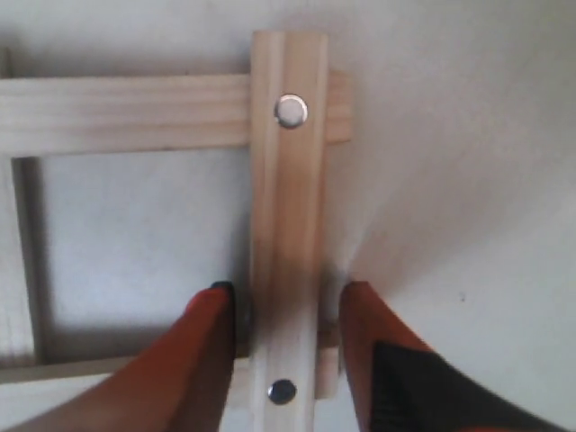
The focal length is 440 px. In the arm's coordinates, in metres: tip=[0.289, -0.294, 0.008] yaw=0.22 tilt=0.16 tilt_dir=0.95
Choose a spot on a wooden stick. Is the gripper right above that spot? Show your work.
Wooden stick: at (50, 116)
Going straight down, the gripper lands at: (292, 314)
Gap right in the picture ~ -0.054 m
Gap up in the picture ~ 0.053 m
Picture right, in the arm's axes = (cos(yaw), sin(yaw)) = (cos(0.22), sin(0.22)) = (0.976, 0.218)
Picture up, in the arm's axes = (-sin(yaw), cos(yaw)) = (-0.218, 0.976)
Move = gap right * picture right + gap up * picture up = -0.054 * (0.976, 0.218) + 0.053 * (-0.218, 0.976) = (-0.064, 0.040) m
Goal = tip + move = (0.289, -0.294) + (-0.064, 0.040) = (0.225, -0.254) m
Distance to move = sqrt((-0.064)**2 + 0.040**2) = 0.075 m
Lined up (within 0.02 m)? 0.075 >= 0.02, so no
